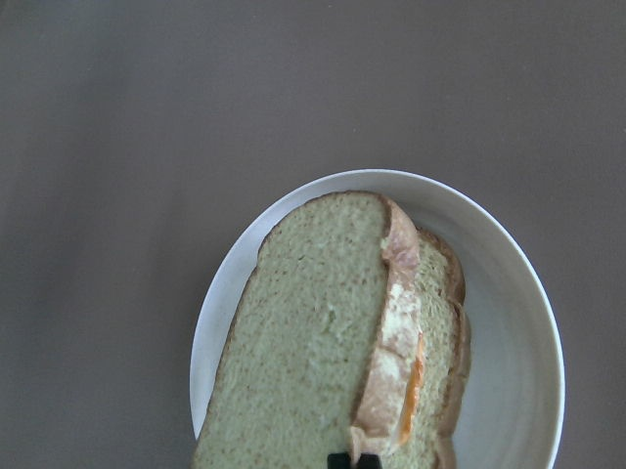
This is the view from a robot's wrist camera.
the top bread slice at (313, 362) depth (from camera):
17.4 cm
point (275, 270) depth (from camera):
21.2 cm
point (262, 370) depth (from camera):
19.4 cm
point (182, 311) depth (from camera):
33.4 cm
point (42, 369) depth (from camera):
41.6 cm
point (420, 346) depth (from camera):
19.4 cm
